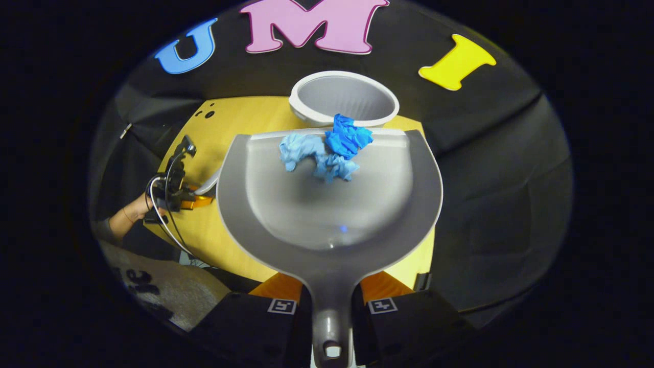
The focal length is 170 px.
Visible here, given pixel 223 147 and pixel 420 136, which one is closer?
pixel 420 136

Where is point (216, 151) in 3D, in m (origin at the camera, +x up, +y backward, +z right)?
(0.111, -0.349, -0.296)

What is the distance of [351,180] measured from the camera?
16.5 centimetres

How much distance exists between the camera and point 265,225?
15.0 cm

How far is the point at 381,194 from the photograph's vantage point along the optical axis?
160mm

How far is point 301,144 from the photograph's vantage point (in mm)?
164

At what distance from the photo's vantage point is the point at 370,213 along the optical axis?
0.512 ft

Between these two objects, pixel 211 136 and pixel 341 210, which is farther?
pixel 211 136

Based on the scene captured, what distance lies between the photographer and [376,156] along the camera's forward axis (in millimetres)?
169

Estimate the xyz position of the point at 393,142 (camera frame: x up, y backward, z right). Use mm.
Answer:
(58, -169, 75)

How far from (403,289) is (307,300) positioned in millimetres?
61

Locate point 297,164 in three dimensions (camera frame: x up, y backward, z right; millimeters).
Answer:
(29, -170, -33)

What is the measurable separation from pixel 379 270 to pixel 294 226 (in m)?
0.091

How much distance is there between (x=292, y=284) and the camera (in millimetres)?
91

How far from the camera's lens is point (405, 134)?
0.545 ft

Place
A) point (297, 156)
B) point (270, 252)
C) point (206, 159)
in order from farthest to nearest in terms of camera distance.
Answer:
point (206, 159), point (297, 156), point (270, 252)

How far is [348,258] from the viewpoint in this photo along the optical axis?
0.125 metres

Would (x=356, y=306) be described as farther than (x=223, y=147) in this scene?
No

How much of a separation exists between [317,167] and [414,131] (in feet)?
0.402

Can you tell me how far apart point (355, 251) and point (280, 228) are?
75 mm

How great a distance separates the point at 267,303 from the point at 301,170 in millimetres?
140

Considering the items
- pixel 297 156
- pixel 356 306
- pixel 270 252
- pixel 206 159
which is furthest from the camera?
pixel 206 159

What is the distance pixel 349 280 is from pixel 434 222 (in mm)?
81
